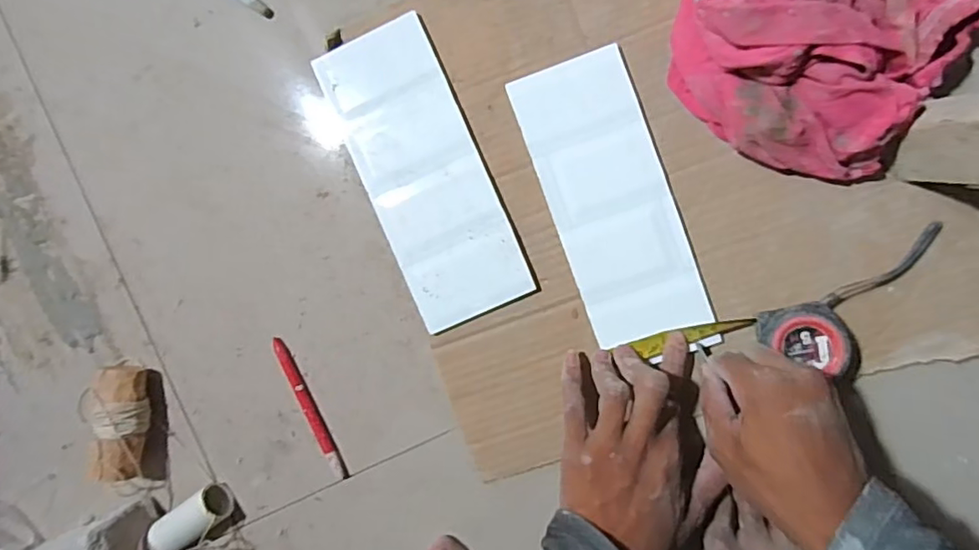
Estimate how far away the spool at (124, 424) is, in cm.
49.7
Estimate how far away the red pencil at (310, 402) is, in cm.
49.7
